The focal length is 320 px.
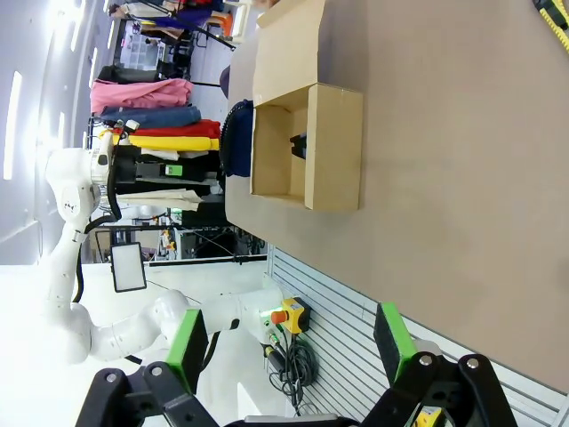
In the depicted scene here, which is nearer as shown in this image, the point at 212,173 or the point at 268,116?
the point at 268,116

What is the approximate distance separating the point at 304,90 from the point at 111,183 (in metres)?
0.465

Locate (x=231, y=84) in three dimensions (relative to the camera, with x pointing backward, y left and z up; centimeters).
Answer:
(-101.6, 18.1, 45.9)

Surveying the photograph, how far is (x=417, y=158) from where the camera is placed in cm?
37.6

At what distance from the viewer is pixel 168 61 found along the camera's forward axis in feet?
20.402

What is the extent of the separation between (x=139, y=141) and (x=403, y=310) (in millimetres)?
1756

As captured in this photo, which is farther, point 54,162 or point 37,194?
point 37,194

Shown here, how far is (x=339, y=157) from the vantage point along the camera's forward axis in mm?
454

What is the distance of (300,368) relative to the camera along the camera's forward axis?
896mm

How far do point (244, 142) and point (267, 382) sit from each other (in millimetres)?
952

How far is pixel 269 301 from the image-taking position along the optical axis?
3.194 feet

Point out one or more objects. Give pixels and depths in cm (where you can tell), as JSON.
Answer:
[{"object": "yellow-and-black utility knife", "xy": [556, 20]}, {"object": "brown cardboard box", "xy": [333, 147], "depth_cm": 44.6}]

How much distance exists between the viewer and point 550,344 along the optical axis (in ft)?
0.703

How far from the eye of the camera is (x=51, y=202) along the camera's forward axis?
3937 mm

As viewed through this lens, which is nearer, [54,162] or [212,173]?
[54,162]

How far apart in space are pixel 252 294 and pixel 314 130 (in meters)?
0.672

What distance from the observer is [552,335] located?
21.4 cm

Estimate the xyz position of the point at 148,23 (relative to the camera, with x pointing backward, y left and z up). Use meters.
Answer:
(-3.652, 1.908, 2.748)
